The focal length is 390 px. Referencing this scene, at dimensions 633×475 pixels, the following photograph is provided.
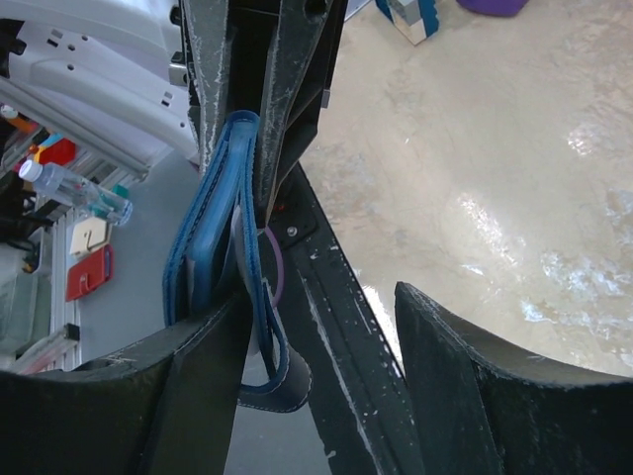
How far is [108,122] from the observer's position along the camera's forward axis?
0.687 meters

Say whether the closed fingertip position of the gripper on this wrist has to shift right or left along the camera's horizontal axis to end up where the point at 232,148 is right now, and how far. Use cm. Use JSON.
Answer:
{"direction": "left", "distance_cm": 2.9}

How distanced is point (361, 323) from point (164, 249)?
0.390 m

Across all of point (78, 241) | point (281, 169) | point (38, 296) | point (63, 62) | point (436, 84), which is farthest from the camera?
point (38, 296)

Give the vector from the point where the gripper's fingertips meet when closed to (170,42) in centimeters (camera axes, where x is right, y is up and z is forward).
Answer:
(-11.2, 16.6, 13.5)

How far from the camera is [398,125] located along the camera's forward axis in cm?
52.2

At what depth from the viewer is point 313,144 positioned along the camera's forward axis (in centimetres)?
58.6

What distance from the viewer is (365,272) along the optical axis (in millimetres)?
469

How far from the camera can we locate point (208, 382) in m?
0.095

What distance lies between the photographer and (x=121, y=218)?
74.7 cm

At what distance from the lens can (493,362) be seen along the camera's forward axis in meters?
0.072

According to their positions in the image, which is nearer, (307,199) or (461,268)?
(461,268)

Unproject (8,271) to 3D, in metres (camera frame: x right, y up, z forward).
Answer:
(-1.923, -0.171, 2.339)

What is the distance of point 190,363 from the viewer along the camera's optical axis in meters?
0.083

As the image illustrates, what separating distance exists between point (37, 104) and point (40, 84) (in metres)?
0.287

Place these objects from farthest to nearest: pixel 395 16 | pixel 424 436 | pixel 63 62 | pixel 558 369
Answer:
pixel 395 16 → pixel 63 62 → pixel 424 436 → pixel 558 369

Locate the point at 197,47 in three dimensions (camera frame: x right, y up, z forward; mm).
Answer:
(-44, 68, 134)

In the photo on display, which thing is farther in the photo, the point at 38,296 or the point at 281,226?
the point at 38,296

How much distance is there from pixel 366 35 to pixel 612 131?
0.386 m

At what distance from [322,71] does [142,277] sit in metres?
0.594

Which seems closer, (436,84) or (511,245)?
(511,245)

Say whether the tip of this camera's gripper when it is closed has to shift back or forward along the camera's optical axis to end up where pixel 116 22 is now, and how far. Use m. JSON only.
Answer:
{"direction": "forward", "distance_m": 0.140}

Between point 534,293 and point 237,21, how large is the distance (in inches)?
13.76

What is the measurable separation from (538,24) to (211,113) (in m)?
0.504

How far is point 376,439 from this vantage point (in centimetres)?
39.3

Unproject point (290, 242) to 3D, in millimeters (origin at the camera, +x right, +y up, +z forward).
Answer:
(-46, 1, 533)

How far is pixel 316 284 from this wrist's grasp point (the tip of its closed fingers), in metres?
0.346
